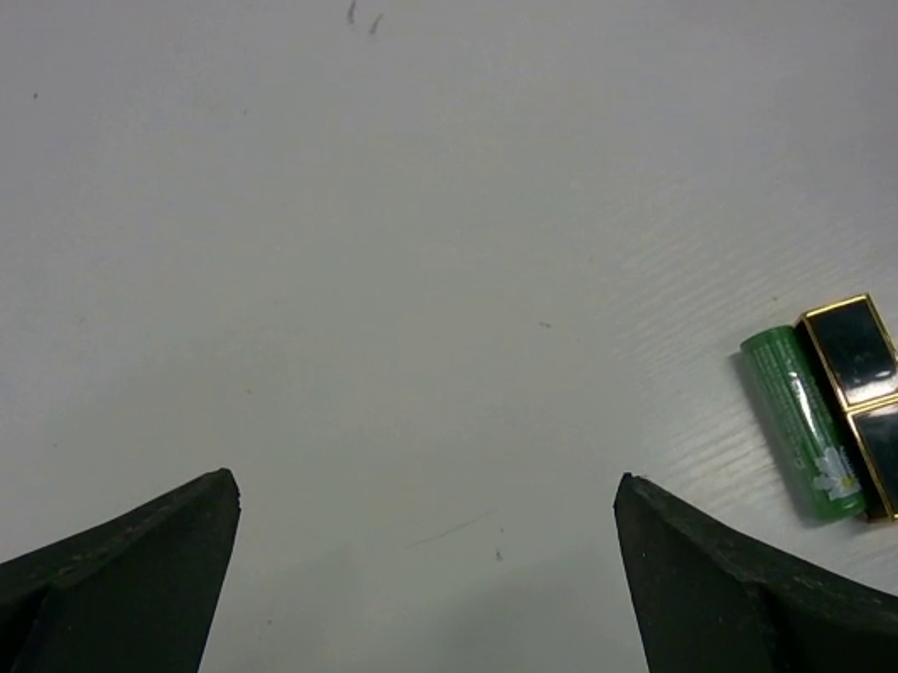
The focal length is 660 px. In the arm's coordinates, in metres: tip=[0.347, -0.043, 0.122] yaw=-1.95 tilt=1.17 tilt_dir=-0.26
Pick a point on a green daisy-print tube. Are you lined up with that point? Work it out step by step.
Green daisy-print tube: at (826, 476)
Where the gripper would land if it went straight down: (518, 531)
Error right in the picture ≈ 0.108 m
Error up in the picture ≈ 0.013 m
Picture right, in the arm's axes = (cos(yaw), sin(yaw)) = (cos(-1.95), sin(-1.95)) = (-0.370, -0.929)
Picture up, in the arm's axes = (-sin(yaw), cos(yaw)) = (0.929, -0.370)
Move = error right × picture right + error up × picture up = 0.108 × (-0.370, -0.929) + 0.013 × (0.929, -0.370) = (-0.028, -0.105) m
Goal = tip + move = (0.347, -0.043) + (-0.028, -0.105) = (0.319, -0.148) m
Length of the move = √((-0.028)² + (-0.105)²) = 0.109 m
Lined up (within 0.02 m)? 0.109 ≥ 0.02, so no
